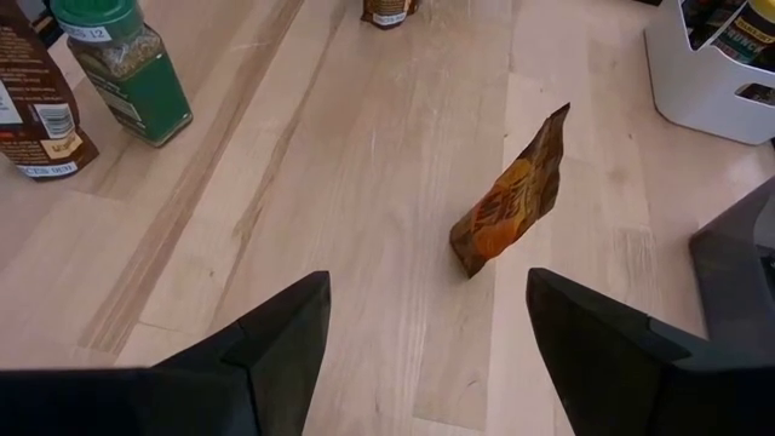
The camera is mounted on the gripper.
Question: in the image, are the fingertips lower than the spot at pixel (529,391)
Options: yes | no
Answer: no

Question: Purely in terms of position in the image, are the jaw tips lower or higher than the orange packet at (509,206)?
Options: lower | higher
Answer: lower

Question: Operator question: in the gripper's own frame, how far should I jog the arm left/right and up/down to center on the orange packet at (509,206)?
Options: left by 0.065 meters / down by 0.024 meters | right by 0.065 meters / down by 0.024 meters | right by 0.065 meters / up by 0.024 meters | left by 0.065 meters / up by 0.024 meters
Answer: right by 0.065 meters / down by 0.024 meters

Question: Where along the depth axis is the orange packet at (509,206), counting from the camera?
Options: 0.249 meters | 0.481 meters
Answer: 0.249 meters

